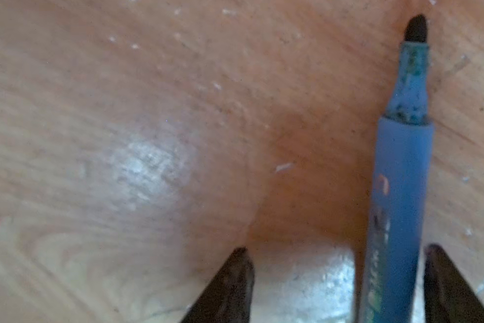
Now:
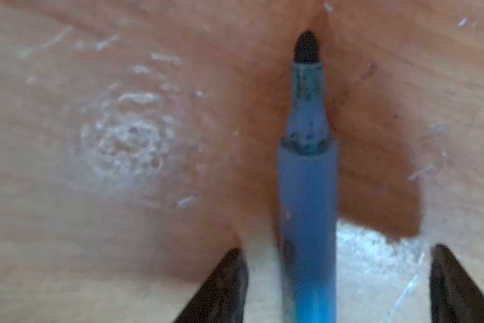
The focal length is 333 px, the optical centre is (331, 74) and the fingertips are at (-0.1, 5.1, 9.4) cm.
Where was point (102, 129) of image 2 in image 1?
[224, 88]
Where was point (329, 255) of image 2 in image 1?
[417, 232]
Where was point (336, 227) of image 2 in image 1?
[423, 206]
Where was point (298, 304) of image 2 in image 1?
[383, 280]
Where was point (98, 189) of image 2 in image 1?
[209, 144]
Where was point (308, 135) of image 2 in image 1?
[415, 107]
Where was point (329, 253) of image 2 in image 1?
[417, 229]
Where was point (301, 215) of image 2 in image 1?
[397, 185]
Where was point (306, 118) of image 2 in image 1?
[414, 91]
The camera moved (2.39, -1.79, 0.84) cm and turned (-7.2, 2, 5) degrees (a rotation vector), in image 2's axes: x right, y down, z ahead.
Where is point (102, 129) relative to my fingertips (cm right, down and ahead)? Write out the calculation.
In image 1: (224, 88)
Lens distortion: small
With the camera's turn undone = (224, 88) rotated by (7.2, -2, -5) degrees = (211, 56)
Disparity in x = 211 - 102 = 109 px
Pixels from centre = 211 - 331 = -120 px
Depth = (focal length * move right - pixels from centre * move ahead) / disparity = (333 * 2.39 - (-120) * 0.84) / 109 = (795.87 - (-100.8)) / 109 = 896.67 / 109 = 8.2 cm
Right of the camera = (x - centre x) * depth / focal length = (102 - 331) * 8.2 / 333 = -5.6 cm
Down from the camera = (y - centre y) * depth / focal length = (129 - 74) * 8.2 / 333 = 1.4 cm
Offset = (right, down, depth) - fingertips = (-5.6, 1.4, 8.2) - (-0.1, 5.1, 9.4) = (-5.5, -3.7, -1.2) cm
Between the fingers? no
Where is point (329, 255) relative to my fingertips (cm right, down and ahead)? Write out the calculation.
In image 1: (417, 232)
Lens distortion: small
With the camera's turn undone = (417, 232) rotated by (7.2, -2, -5) degrees = (412, 175)
Disparity in x = 412 - 329 = 83 px
Pixels from centre = 412 - 331 = 81 px
Depth = (focal length * move right - pixels from centre * move ahead) / disparity = (333 * 2.39 - 81 * 0.84) / 83 = (795.87 - 68.04) / 83 = 727.83 / 83 = 8.8 cm
Right of the camera ≈ -0.1 cm
Down from the camera ≈ 4.5 cm
Offset = (right, down, depth) - fingertips = (-0.1, 4.5, 8.8) - (-0.1, 5.1, 9.4) = (0.0, -0.6, -0.6) cm
Between the fingers? yes
